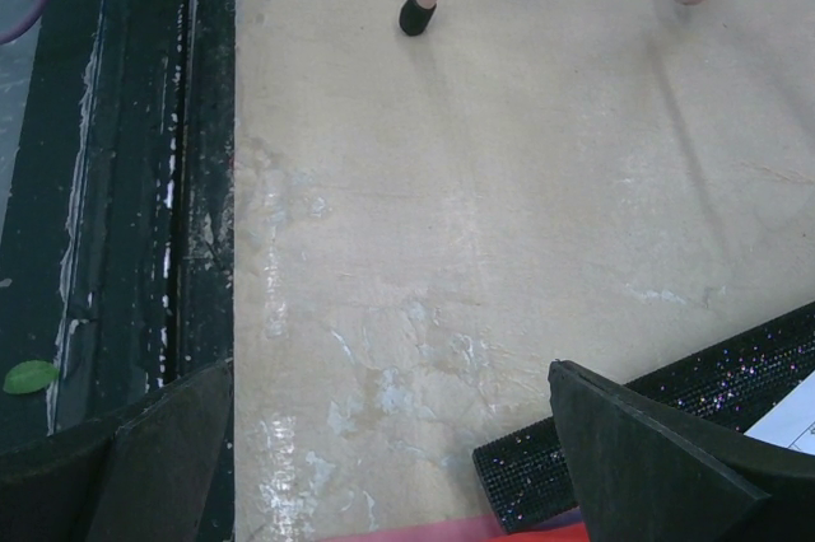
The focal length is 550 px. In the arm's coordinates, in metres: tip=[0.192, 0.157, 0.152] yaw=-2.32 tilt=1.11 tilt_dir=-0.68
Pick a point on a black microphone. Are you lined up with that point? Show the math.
Black microphone: pixel (726, 383)
Spot straight below the gripper: (427, 418)
Offset right in the image ~ 0.132 m
Offset up in the image ~ 0.009 m
Image right, in the arm's axes = (cos(yaw), sin(yaw)) = (cos(-2.32), sin(-2.32)) = (-0.681, -0.732)
Image up, in the arm's axes = (-sin(yaw), cos(yaw)) = (0.732, -0.681)
Move = offset right * image right + offset up * image up = 0.132 * (-0.681, -0.732) + 0.009 * (0.732, -0.681) = (-0.083, -0.103) m
New position = tip + move = (0.192, 0.157) + (-0.083, -0.103) = (0.109, 0.054) m
Length of the move = sqrt((-0.083)**2 + (-0.103)**2) = 0.132 m
Lined up (within 0.02 m)? 0.132 >= 0.02, so no
